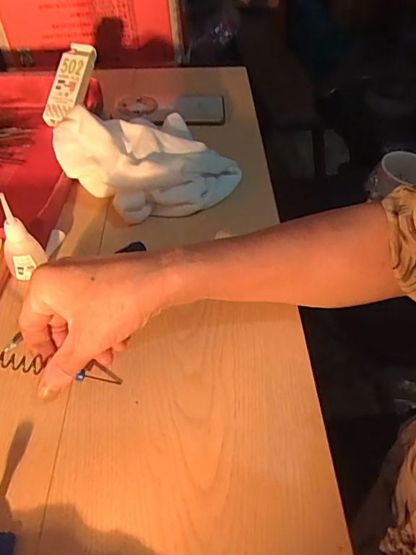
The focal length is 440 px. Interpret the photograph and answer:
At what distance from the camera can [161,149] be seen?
48.6cm

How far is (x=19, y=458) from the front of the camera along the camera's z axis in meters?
0.310

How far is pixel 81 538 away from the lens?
27.6 centimetres

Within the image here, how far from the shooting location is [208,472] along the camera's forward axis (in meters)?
0.308

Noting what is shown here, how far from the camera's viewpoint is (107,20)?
0.825 meters

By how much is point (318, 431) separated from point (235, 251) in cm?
14.7

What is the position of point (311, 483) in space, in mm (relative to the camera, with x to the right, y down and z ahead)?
(71, 141, 302)

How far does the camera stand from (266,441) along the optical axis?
0.323 metres

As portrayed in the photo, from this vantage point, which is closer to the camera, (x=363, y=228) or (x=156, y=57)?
(x=363, y=228)

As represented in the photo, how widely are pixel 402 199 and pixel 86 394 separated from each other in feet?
0.966

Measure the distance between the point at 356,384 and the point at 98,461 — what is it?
0.824 meters

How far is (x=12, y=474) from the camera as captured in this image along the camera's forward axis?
0.303m

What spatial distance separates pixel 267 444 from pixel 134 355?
0.129 metres

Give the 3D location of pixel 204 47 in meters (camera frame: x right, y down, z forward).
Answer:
(-0.012, -0.704, 1.347)

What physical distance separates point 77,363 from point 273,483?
160 millimetres

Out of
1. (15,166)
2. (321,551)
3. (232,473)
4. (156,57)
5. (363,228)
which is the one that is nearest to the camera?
(321,551)

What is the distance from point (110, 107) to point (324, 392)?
0.760m

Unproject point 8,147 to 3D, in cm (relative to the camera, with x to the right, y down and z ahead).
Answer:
(-26.0, -16.9, 57.2)

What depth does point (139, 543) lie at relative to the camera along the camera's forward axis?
10.85 inches

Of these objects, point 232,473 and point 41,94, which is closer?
point 232,473

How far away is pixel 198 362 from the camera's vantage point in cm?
36.7

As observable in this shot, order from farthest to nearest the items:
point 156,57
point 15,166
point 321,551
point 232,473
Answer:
1. point 156,57
2. point 15,166
3. point 232,473
4. point 321,551

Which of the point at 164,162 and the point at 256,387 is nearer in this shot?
the point at 256,387
